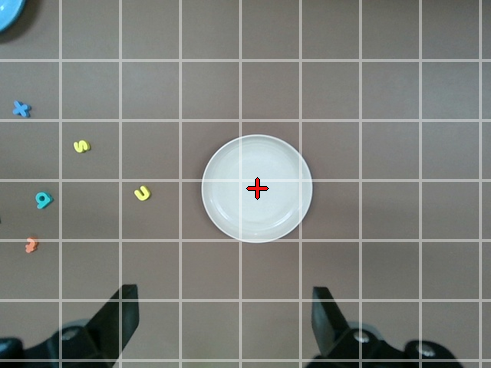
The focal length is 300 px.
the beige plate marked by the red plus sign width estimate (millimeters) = 199
